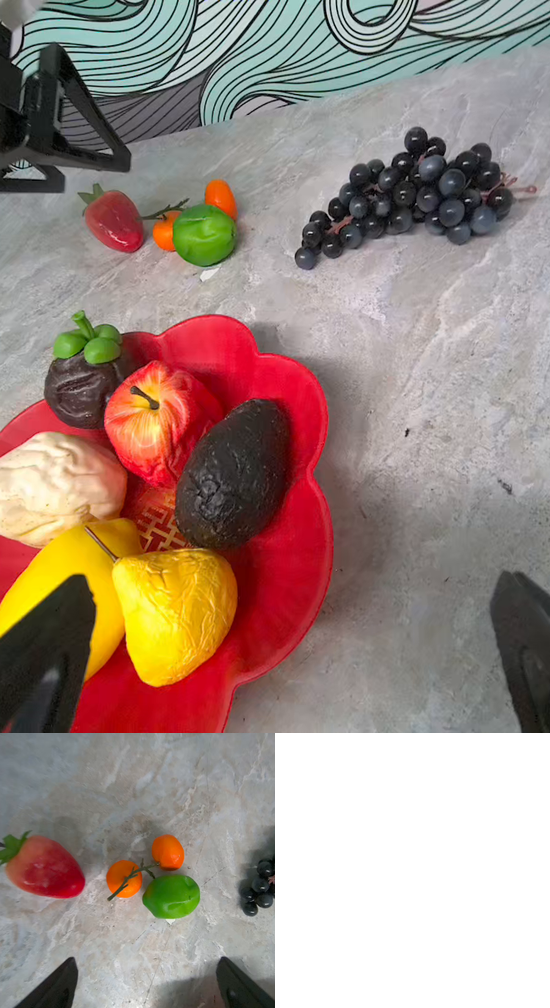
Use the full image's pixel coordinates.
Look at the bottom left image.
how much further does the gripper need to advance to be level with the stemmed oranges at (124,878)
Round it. about 10 cm
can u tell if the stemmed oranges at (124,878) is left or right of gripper left
